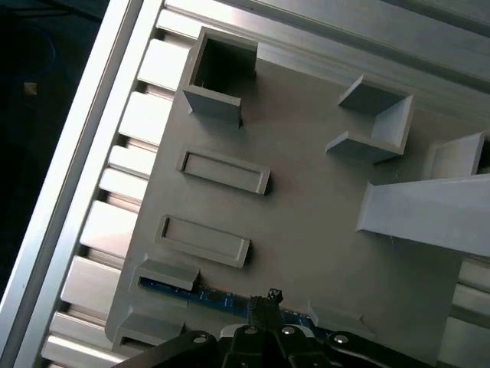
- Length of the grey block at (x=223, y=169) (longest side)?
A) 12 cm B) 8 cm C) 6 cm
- C
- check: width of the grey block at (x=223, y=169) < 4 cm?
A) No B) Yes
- B
